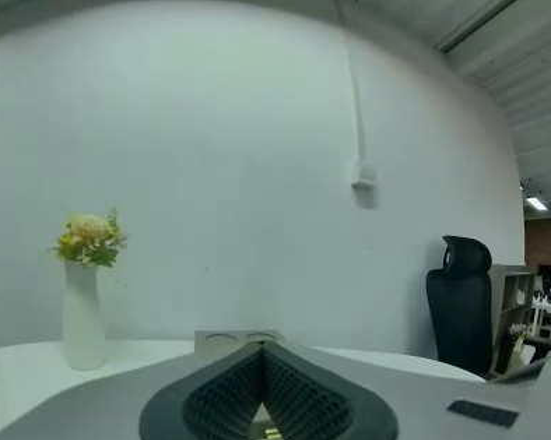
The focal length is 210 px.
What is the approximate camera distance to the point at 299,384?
0.070 m

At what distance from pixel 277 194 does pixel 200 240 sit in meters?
0.281

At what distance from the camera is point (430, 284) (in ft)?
2.146

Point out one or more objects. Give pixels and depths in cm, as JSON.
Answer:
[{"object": "white vase", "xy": [84, 314], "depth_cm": 30.5}]

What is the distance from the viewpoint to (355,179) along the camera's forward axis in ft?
2.383

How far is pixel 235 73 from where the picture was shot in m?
0.707

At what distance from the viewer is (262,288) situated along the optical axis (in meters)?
0.624

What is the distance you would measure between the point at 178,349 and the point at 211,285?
0.207 meters

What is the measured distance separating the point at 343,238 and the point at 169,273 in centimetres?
57.6

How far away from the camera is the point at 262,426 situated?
220mm

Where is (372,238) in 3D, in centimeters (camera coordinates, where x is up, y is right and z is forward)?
(-6.3, 36.0, 74.6)

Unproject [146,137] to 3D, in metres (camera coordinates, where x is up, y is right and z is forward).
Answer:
(0.278, -0.415, 0.600)

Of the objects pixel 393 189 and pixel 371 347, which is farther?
pixel 393 189

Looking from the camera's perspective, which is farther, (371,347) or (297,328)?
(371,347)

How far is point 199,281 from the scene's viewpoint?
0.582 meters

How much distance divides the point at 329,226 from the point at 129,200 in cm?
65.1

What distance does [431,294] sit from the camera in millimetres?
641

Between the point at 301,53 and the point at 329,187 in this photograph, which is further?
the point at 301,53
